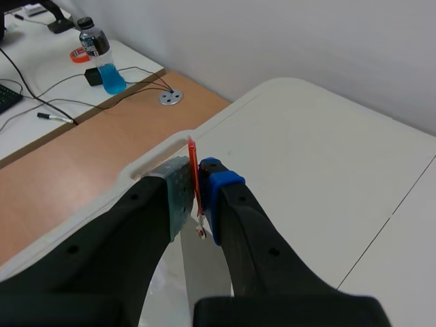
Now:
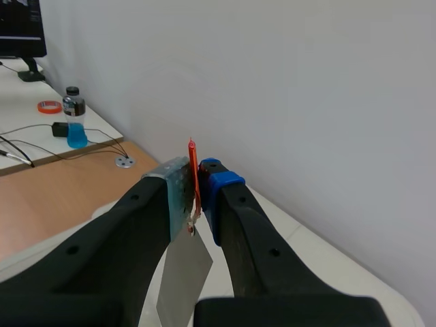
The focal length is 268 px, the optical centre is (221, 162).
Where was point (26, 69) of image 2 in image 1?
[54, 19]
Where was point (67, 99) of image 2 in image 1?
[83, 35]
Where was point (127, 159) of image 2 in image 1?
[172, 93]
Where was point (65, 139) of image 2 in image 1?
[102, 86]
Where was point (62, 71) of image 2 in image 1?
[85, 10]
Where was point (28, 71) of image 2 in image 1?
[56, 21]
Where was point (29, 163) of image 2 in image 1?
[71, 121]
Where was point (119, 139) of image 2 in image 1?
[160, 72]
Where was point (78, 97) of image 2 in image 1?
[94, 29]
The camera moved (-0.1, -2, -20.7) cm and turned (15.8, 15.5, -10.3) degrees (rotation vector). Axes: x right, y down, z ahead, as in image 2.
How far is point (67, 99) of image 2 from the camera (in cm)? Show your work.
Same point in image 1: (83, 35)
Lens distortion: small
With the camera's turn undone = (83, 35) rotated by (-15.8, -15.5, 10.3) degrees = (19, 73)
Shift in x = 19 − 67 = -48 px
Pixels from centre = 19 − 221 = -202 px
Depth = (focal length × move right − pixels from centre × move ahead) / shift = (268 × (-0.1) − (-202) × (-20.7)) / (-48) = (-26.8 − 4181.4) / (-48) = -4208.2 / (-48) = 87.7 cm
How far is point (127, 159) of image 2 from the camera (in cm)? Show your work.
Same point in image 1: (172, 93)
Lens distortion: small
With the camera's turn undone = (172, 93) rotated by (-15.8, -15.5, 10.3) degrees = (102, 151)
Shift in x = 102 − 127 = -25 px
Pixels from centre = 102 − 221 = -119 px
Depth = (focal length × move right − pixels from centre × move ahead) / shift = (268 × (-0.1) − (-119) × (-20.7)) / (-25) = (-26.8 − 2463.3) / (-25) = -2490.1 / (-25) = 99.6 cm
